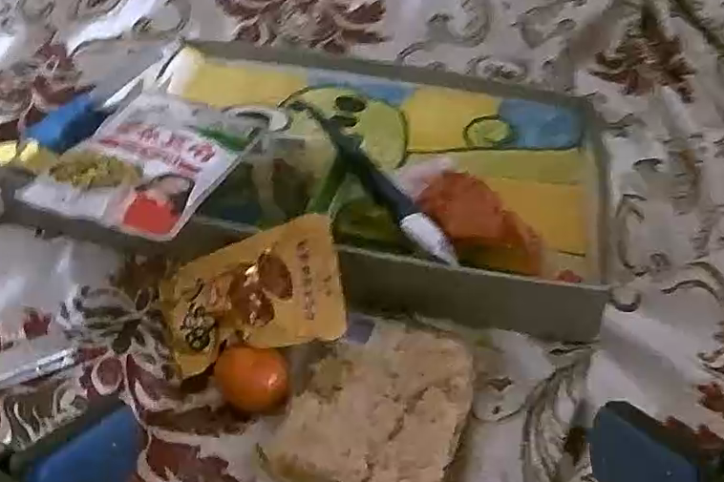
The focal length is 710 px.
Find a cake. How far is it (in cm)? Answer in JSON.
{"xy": [383, 427], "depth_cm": 29.2}
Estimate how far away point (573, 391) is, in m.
0.309
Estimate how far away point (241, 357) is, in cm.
31.0
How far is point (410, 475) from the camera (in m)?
0.274
